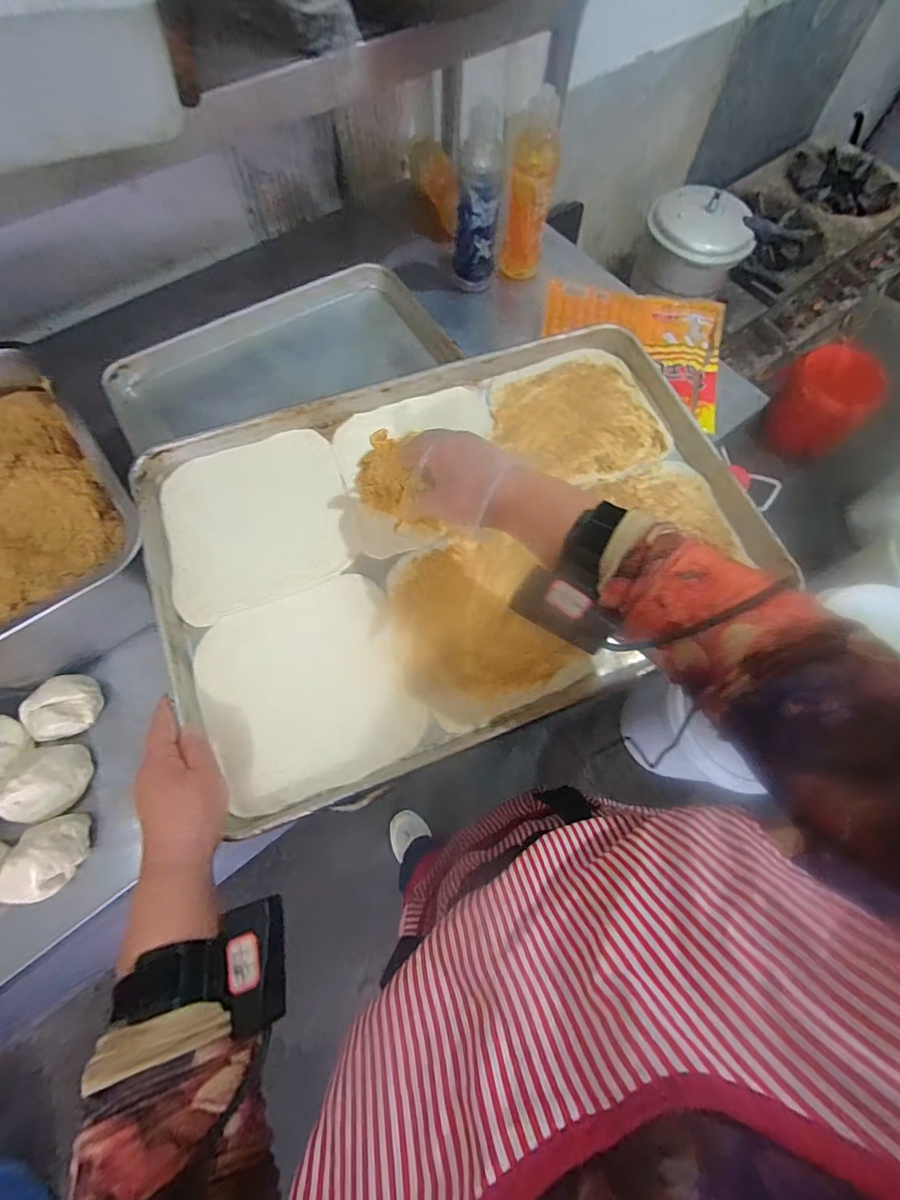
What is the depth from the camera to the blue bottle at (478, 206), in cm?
71.3
